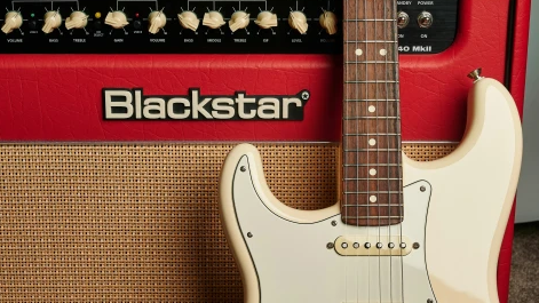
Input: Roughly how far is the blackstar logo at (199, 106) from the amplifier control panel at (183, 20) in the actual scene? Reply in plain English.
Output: Around 0.09 metres.
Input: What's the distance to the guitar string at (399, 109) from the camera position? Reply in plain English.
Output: It's about 1.42 metres away.
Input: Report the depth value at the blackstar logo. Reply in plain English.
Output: 1.47 metres or so.
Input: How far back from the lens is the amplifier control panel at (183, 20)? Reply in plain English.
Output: It's 1.45 metres away.
